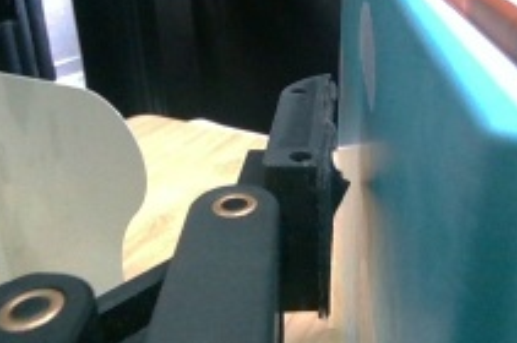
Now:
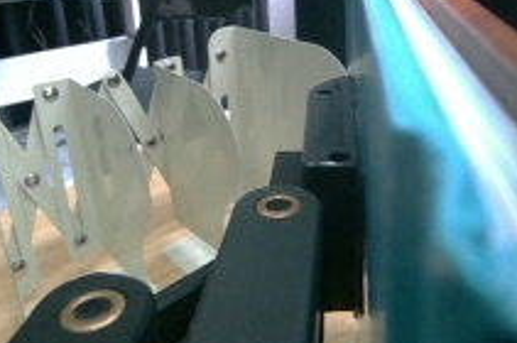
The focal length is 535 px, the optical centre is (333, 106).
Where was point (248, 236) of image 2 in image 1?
on the gripper
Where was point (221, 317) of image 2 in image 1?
on the gripper
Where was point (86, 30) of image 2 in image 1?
out of view
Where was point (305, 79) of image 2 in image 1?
[71, 128]
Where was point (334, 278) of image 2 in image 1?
on the gripper
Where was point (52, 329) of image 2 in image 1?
on the gripper
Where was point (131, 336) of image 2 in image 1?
on the gripper
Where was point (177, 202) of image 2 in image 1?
out of view
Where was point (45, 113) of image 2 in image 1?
out of view
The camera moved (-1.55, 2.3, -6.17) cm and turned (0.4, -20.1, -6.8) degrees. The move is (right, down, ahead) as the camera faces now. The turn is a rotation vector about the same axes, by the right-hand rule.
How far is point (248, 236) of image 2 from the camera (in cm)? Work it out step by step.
In image 1: it moves with the camera, so can't triangulate
Depth ≈ 7.5 cm
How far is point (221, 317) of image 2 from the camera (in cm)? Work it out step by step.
In image 1: it moves with the camera, so can't triangulate
Depth ≈ 6.2 cm
